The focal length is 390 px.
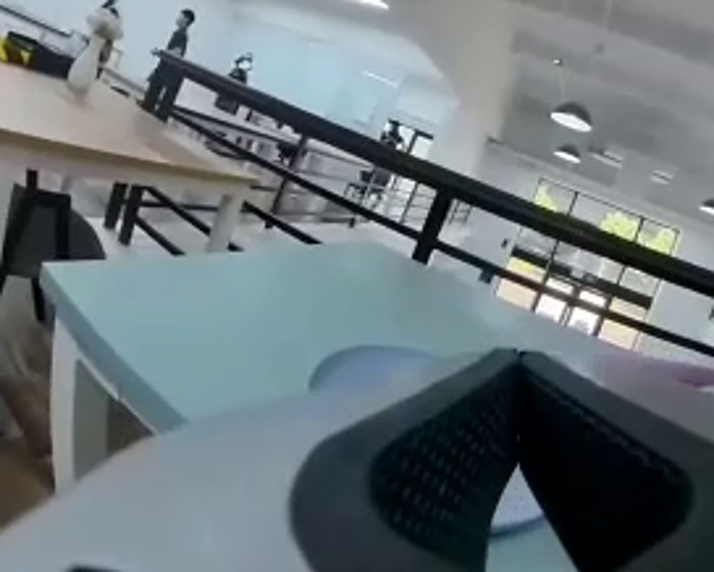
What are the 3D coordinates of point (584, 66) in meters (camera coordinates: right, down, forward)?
(3.252, -3.222, 4.606)

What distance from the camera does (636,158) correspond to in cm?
518.4

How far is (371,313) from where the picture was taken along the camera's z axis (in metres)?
0.660

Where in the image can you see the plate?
(374, 366)

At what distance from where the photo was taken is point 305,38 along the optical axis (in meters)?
5.591

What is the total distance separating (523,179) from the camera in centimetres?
592.5

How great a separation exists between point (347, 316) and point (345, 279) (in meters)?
0.150

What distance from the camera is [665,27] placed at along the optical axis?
299.7 cm

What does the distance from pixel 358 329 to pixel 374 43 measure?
5930mm

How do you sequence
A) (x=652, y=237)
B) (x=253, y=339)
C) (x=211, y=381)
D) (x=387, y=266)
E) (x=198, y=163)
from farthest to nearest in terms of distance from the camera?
(x=652, y=237) > (x=198, y=163) > (x=387, y=266) > (x=253, y=339) > (x=211, y=381)

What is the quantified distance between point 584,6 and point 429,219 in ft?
14.915

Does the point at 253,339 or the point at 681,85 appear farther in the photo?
the point at 681,85

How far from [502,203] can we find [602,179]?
586.3 cm

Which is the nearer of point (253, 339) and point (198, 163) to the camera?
point (253, 339)

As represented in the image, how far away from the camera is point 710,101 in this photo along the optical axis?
3645 millimetres

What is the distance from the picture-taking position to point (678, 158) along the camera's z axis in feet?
15.430

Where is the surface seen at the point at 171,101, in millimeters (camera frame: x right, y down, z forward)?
(-901, -773, 1766)

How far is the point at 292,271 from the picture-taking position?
0.708 m
